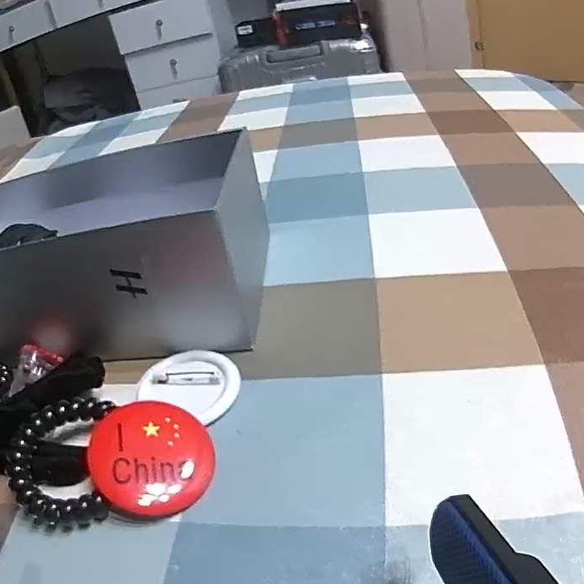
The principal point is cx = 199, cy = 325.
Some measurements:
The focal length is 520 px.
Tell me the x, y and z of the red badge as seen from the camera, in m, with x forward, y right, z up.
[0.165, -0.021, -0.035]
